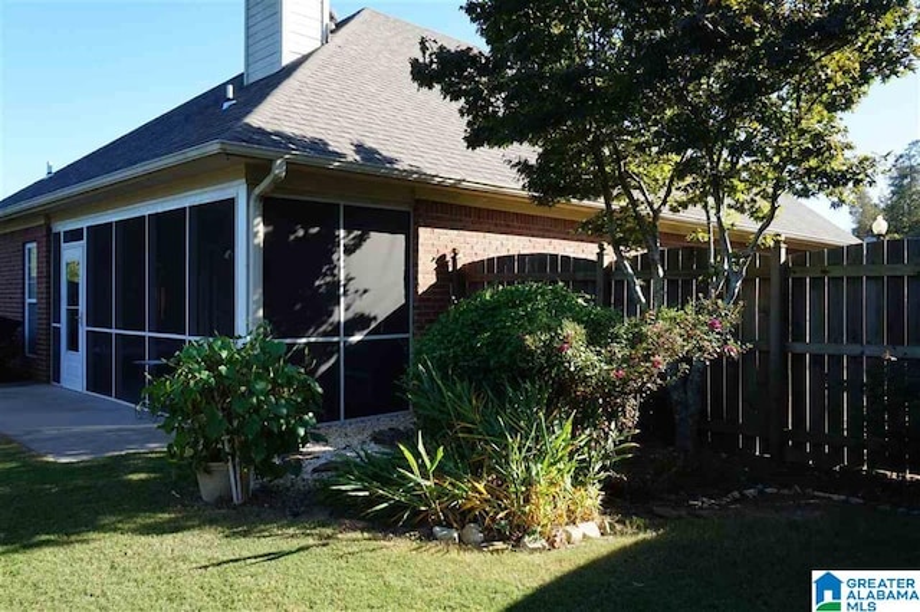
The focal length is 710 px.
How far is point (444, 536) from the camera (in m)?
4.555
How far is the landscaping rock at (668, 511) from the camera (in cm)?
511.7
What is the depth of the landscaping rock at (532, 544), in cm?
443.0
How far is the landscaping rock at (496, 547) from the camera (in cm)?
441.0
